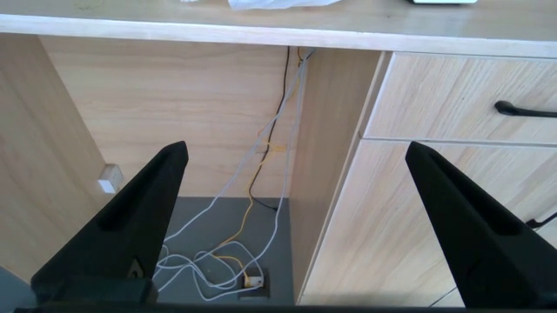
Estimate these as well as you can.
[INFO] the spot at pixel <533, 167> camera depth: 47.2 cm
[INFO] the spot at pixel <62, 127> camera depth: 88.8 cm
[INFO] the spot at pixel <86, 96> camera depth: 91.9 cm
